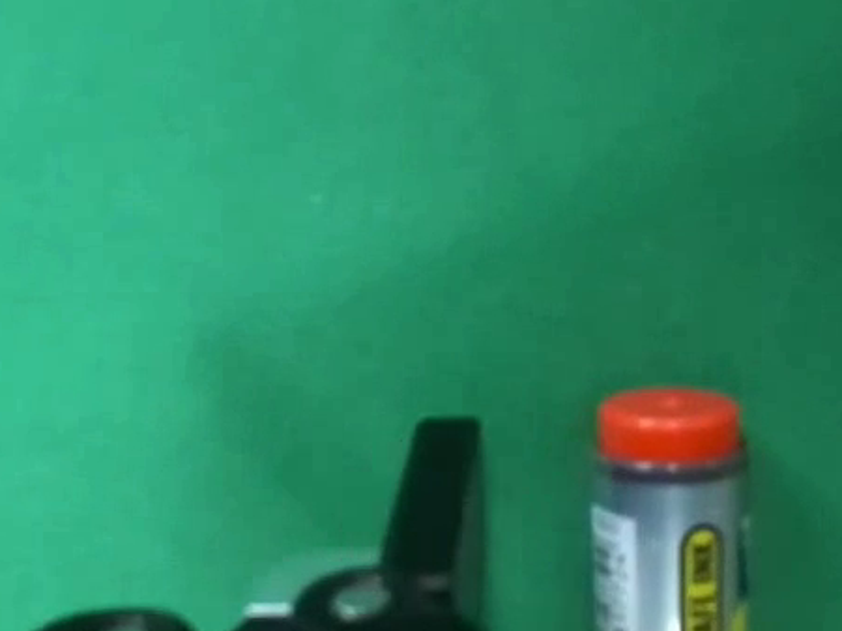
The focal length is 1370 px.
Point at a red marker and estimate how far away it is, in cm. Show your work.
Pixel: (667, 570)
Edges: (594, 576), (743, 576)
Size in pixels = 743 − 594 = 149 px
Real size ≈ 1.8 cm
Distance = focal length × real size ÷ size in pixels = 1370 × 1.8 ÷ 149 = 16.6 cm
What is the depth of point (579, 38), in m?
0.16
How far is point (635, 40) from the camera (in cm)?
16.4
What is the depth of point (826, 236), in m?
0.17
